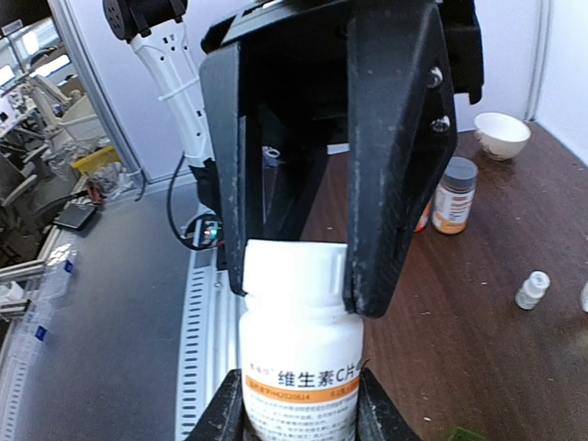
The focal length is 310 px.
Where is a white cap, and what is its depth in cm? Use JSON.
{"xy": [292, 275], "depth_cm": 6.5}
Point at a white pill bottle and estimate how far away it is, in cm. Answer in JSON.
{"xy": [300, 348], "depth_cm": 6.2}
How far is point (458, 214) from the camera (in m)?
0.399
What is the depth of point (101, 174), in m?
0.696
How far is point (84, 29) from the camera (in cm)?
42.7
